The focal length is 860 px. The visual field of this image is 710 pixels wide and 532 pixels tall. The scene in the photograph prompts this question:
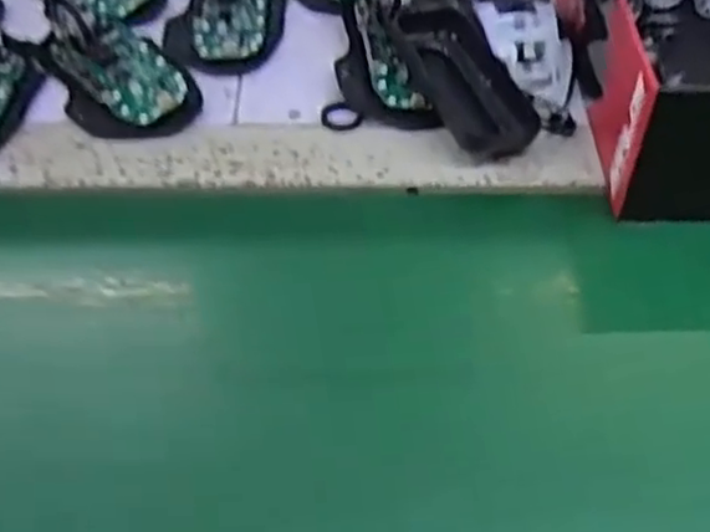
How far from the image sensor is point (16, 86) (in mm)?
540

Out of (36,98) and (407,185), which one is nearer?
(407,185)

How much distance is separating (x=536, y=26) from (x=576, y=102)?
0.174 ft

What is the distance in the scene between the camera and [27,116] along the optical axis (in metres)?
0.53

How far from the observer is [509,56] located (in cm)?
52.2

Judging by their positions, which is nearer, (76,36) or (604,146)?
(604,146)

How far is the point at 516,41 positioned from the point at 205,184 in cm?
20.9

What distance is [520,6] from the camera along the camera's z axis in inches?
21.44

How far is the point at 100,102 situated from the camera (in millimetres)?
526

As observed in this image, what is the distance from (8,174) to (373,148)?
7.95 inches

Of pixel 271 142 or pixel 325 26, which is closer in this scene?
pixel 271 142

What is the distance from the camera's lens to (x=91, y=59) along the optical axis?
0.54 m

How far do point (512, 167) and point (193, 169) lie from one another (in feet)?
0.60

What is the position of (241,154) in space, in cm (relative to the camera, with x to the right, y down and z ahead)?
(-6.4, -6.3, 50.5)

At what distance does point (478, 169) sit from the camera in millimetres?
496

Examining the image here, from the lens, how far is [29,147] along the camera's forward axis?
0.51m

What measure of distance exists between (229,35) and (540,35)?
19.6 centimetres

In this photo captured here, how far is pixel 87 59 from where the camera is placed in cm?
53.6

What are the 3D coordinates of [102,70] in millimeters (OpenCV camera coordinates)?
(-148, -116, 532)

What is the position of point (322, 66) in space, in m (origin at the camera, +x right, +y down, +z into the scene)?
(-0.019, -0.125, 0.550)

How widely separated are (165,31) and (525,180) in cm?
25.8
